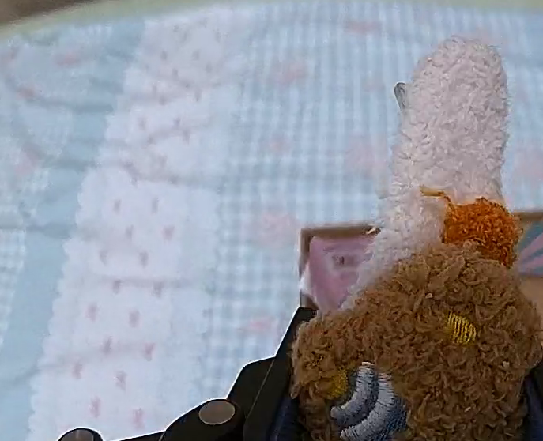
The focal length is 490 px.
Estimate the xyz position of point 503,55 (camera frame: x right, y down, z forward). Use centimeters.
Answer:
(24.5, -18.2, 46.7)

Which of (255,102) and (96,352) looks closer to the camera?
(96,352)

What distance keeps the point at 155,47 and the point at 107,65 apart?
6.9cm

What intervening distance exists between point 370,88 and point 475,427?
1.419ft

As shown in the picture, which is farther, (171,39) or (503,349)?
(171,39)

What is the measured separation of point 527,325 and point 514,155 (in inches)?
14.31

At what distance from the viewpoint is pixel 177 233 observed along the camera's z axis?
16.70 inches

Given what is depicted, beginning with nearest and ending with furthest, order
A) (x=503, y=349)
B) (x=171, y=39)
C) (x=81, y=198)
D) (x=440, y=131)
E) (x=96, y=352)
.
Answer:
(x=503, y=349) → (x=440, y=131) → (x=96, y=352) → (x=81, y=198) → (x=171, y=39)

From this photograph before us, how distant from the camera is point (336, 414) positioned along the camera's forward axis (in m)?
0.09

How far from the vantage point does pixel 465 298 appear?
0.09 m

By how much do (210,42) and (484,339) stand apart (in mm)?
549

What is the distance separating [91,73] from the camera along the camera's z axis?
58.7 cm

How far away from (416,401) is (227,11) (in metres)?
0.61

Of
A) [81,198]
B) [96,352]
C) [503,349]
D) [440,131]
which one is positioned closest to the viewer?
[503,349]

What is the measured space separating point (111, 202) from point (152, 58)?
212mm

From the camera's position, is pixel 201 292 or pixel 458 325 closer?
pixel 458 325

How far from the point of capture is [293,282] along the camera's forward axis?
1.247ft

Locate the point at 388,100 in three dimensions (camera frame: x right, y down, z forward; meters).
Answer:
(0.112, -0.118, 0.459)

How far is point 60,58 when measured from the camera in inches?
24.70

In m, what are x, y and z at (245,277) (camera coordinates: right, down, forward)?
(-0.022, 0.045, 0.389)

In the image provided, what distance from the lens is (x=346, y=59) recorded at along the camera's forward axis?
1.648ft

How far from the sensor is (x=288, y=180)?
16.92 inches

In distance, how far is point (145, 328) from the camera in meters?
0.38
